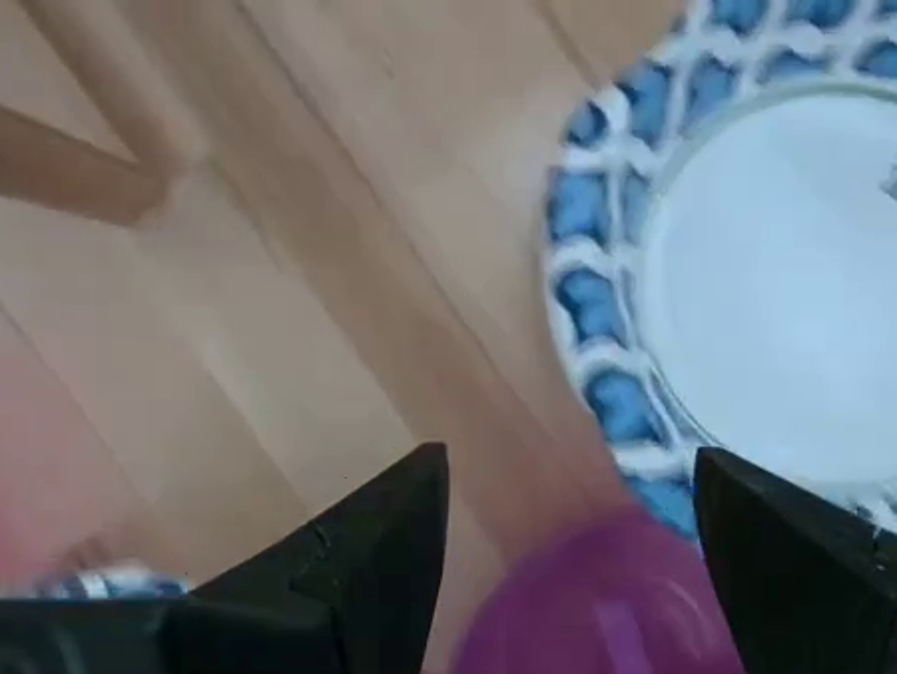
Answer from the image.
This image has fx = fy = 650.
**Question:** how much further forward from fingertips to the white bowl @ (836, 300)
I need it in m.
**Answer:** Approximately 0.095 m

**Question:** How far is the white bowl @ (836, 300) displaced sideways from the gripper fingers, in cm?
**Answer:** Right: 8.6 cm

